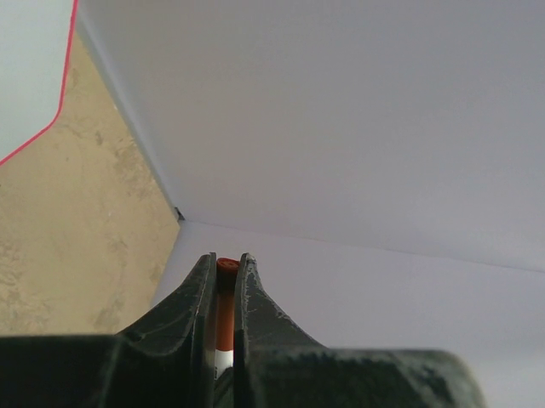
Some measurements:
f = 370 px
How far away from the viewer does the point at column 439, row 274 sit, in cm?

Depth: 86.5 cm.

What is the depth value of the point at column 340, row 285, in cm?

The camera is 86.0 cm from the point at column 340, row 285.

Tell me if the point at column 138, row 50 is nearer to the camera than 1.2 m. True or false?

True

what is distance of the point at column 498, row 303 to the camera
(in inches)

32.4 in, roughly.

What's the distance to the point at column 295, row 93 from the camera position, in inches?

It's about 22.3 in away.

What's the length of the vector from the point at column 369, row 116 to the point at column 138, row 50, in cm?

Just about 37.1 cm.

